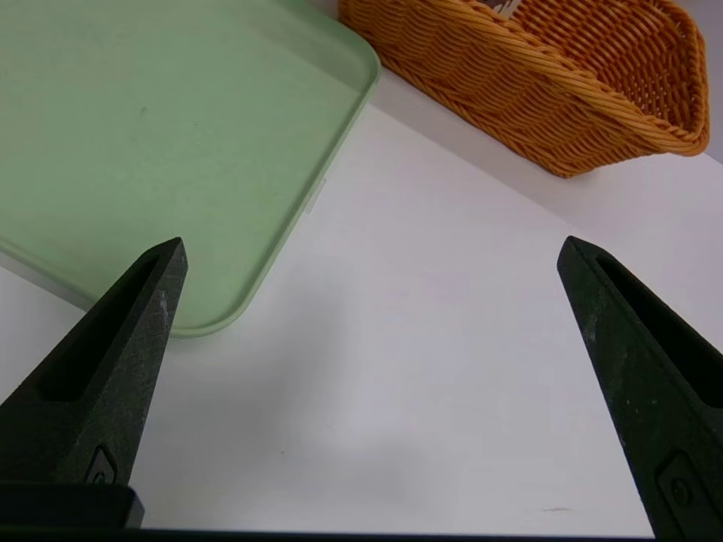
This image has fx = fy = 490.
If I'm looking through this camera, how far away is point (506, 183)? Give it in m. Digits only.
0.37
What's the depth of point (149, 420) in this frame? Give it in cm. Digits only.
20
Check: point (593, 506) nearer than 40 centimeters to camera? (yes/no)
Yes
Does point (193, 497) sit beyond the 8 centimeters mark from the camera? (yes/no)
Yes
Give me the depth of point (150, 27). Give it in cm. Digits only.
30
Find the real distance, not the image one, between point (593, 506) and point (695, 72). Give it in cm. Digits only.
31
